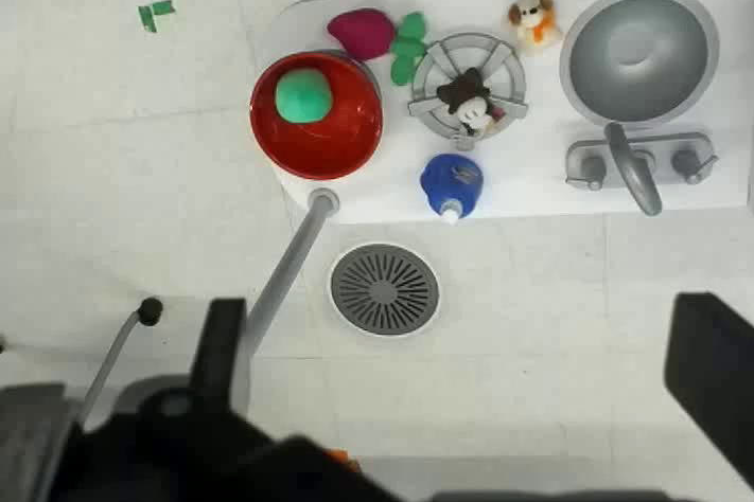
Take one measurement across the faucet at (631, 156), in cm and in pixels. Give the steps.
Physical size ≈ 10.5 cm
Edges: (615, 123), (659, 212)
Size in pixels = sqrt((659 - 615)^2 + (212 - 123)^2) = 99 px
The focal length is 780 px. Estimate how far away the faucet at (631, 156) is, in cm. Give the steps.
Distance from the camera = focal length * physical size / size in pixels = 780 * 10.5 / 99 = 82.7 cm
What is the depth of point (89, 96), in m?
1.58
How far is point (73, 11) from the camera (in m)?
1.50
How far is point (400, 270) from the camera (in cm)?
163.7
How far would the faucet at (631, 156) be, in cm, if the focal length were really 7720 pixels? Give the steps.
Distance from the camera = focal length * physical size / size in pixels = 7720 * 10.5 / 99 = 818.8 cm
